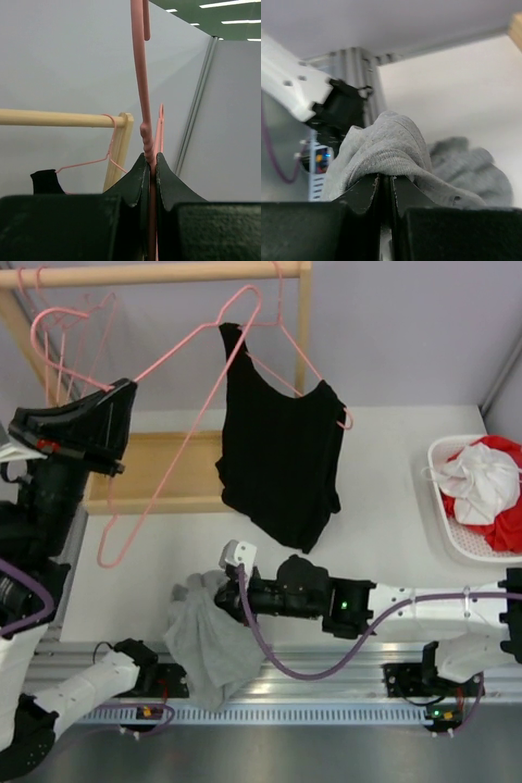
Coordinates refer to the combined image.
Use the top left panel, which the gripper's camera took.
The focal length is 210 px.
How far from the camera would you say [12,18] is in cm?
54.2

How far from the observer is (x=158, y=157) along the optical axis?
5.07 inches

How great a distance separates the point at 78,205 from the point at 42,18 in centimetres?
65.9

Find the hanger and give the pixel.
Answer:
(140,81)

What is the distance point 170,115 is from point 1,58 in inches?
25.80

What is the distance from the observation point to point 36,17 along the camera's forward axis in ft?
1.86

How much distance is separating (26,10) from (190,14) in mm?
2704

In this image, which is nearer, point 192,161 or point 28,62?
point 28,62

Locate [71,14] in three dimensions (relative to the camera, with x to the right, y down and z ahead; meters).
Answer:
(-0.164, -0.325, 0.608)

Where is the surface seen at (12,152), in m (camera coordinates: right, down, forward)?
(-0.341, 0.063, 0.647)

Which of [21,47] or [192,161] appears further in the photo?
[192,161]

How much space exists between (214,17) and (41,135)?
265.8 cm

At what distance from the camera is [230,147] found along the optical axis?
0.90m

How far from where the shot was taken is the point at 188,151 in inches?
42.53

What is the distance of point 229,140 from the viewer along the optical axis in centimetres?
90.0

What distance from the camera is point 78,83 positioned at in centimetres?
68.6

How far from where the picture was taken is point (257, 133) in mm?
804

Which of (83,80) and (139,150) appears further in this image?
(139,150)
